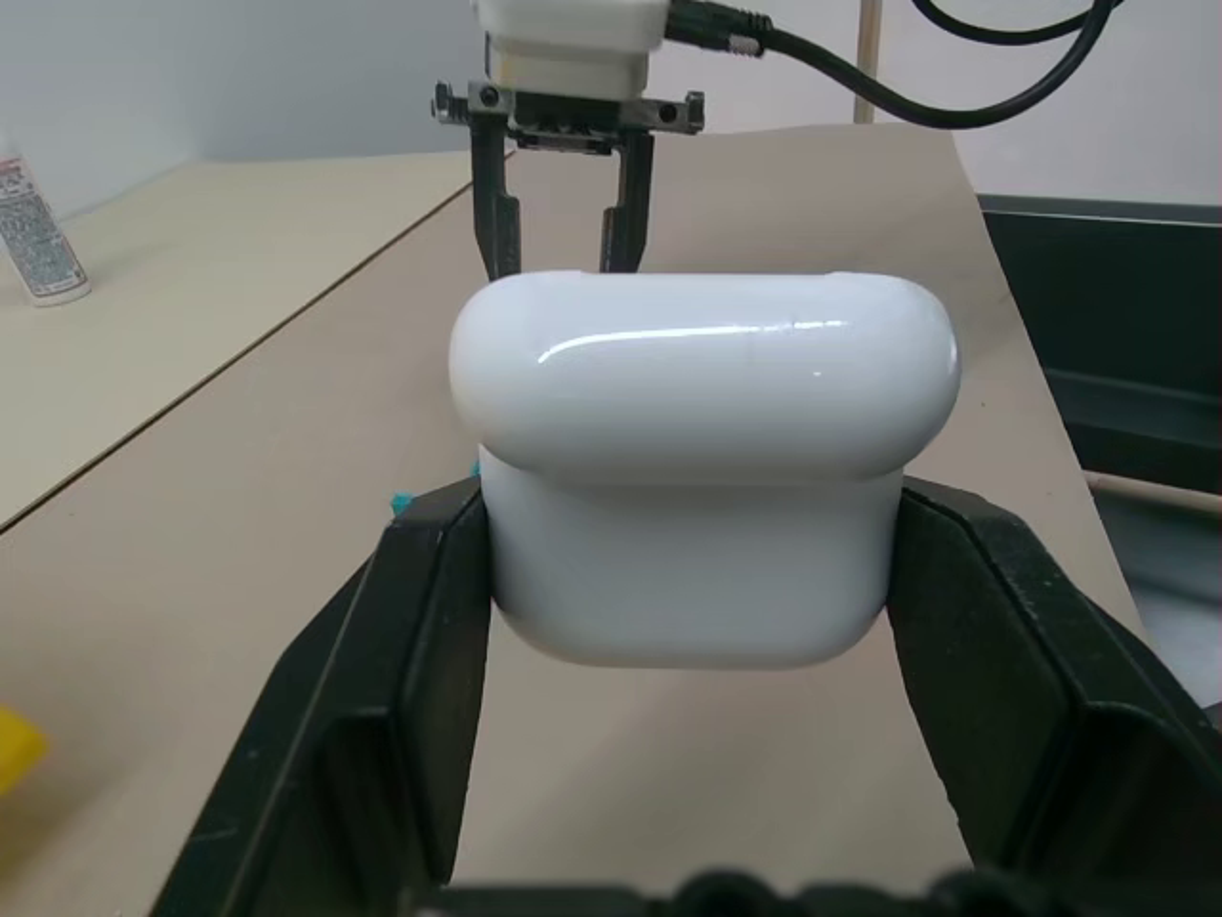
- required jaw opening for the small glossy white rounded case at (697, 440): 4.5 centimeters.
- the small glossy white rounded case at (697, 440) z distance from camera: 7.2 centimeters.
